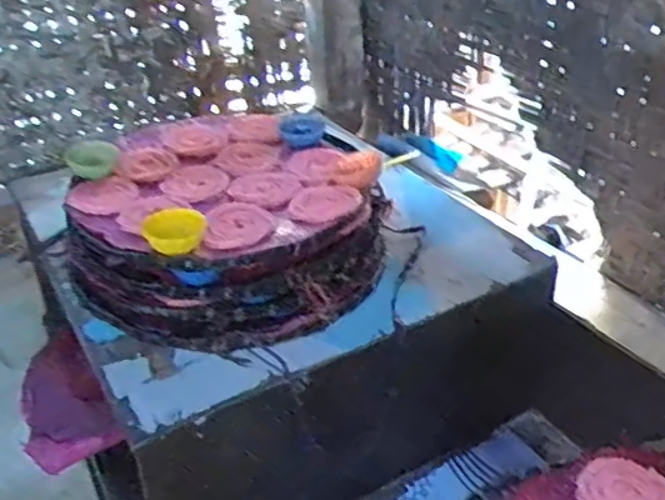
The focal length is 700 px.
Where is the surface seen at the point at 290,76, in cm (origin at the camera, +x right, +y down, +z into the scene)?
(-9.1, -37.4, 151.8)

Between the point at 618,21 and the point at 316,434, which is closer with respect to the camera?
the point at 316,434

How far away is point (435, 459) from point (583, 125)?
1.745 ft

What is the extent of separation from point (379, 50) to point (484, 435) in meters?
0.83

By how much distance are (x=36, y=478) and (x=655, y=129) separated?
1.28 m

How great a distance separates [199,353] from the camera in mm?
710

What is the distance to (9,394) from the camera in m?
1.30

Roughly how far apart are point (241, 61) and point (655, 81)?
827 millimetres

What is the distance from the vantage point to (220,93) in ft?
4.77

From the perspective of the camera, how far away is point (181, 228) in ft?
2.29

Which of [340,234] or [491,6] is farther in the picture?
[491,6]

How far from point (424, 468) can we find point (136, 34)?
922 millimetres

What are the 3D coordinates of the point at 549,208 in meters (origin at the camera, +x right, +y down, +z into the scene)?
(0.369, -0.071, 1.195)

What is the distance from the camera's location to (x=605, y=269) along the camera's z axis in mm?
1067

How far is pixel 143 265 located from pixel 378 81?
34.45 inches

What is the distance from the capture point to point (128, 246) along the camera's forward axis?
0.71 m

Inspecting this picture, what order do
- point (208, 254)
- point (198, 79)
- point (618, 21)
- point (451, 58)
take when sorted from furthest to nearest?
point (198, 79) > point (451, 58) > point (618, 21) > point (208, 254)

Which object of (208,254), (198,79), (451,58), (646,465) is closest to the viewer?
(646,465)

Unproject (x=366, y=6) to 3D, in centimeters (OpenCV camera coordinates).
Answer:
(6.7, -47.2, 136.2)

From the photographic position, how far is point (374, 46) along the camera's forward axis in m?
1.43

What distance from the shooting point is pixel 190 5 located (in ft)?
4.36

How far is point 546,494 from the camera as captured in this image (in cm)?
58.8

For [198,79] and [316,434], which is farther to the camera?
[198,79]
